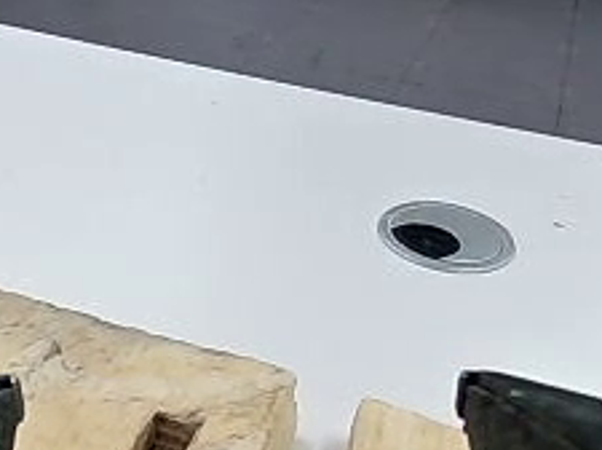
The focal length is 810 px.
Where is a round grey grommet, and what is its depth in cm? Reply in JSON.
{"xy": [442, 237], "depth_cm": 35.4}
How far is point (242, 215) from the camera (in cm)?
35.8
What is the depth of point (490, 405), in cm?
9.4
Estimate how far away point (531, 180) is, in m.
0.40
